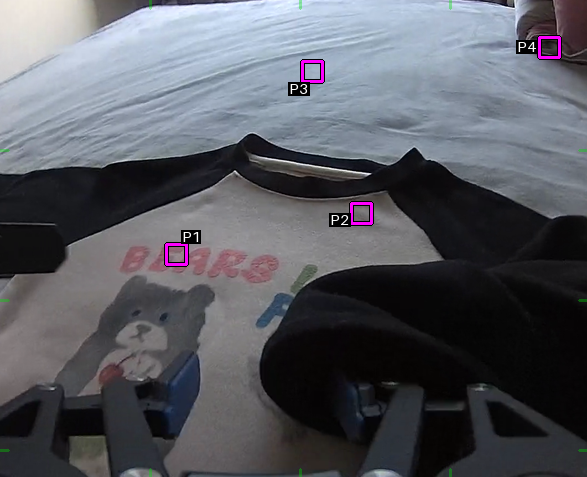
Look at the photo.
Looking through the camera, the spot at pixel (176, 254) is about 270 mm away.
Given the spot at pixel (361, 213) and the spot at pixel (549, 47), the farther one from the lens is the spot at pixel (549, 47).
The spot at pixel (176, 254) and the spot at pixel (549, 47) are 743 mm apart.
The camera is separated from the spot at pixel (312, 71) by 559 mm.
